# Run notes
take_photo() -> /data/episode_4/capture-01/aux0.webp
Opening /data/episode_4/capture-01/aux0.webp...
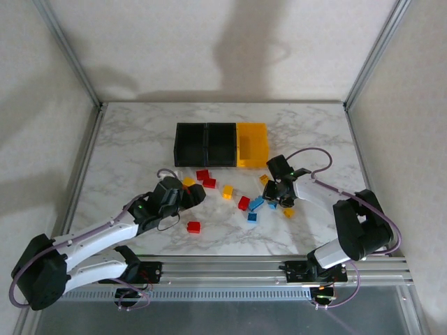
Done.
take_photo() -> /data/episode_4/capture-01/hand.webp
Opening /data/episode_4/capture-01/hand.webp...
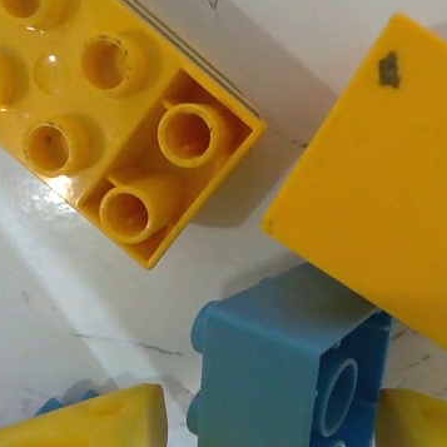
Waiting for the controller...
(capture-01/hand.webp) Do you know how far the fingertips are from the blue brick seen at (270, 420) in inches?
1.0
